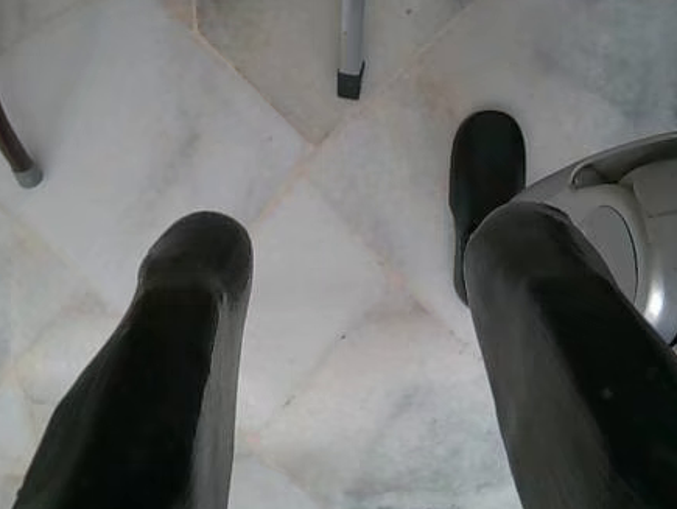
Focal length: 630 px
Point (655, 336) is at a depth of 7.1 cm.
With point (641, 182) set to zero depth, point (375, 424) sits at 38.9 cm.
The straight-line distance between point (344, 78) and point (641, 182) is 35.3 cm.
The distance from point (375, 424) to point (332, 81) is 35.0 cm.
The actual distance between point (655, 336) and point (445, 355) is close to 57.9 cm.
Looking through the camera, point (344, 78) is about 57.5 cm away.
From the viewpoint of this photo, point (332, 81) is 59.0 cm away.
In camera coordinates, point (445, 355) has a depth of 63.9 cm.
